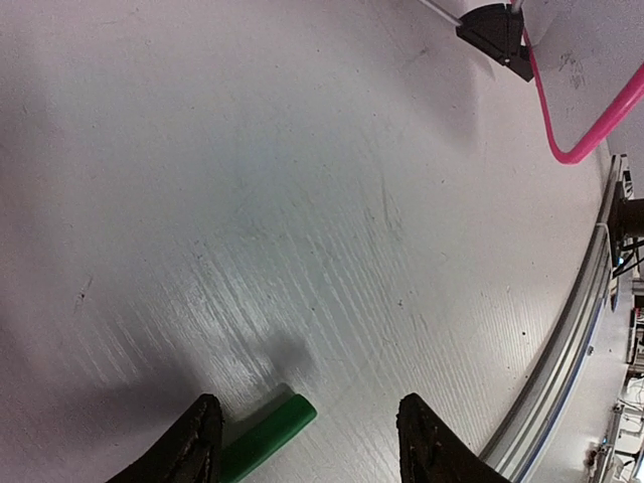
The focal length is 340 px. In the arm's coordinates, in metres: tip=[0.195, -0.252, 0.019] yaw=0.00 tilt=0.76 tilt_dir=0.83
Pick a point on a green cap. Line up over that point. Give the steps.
Green cap: at (267, 438)
Spot straight below the gripper: (280, 387)
Error right in the image ≈ -0.008 m
Error up in the image ≈ -0.016 m
Image right, in the arm's axes = (cos(yaw), sin(yaw)) = (cos(0.00), sin(0.00)) = (1.000, 0.000)
Image up, in the arm's axes = (-sin(yaw), cos(yaw)) = (0.000, 1.000)
Move = error right × image right + error up × image up = -0.008 × (1.000, 0.000) + (-0.016) × (0.000, 1.000) = (-0.008, -0.016) m
Goal = tip + move = (0.195, -0.252) + (-0.008, -0.016) = (0.187, -0.268) m
Distance to move = √((-0.008)² + (-0.016)²) = 0.018 m
Lined up already (within 0.02 m)? 0.018 < 0.02, so yes
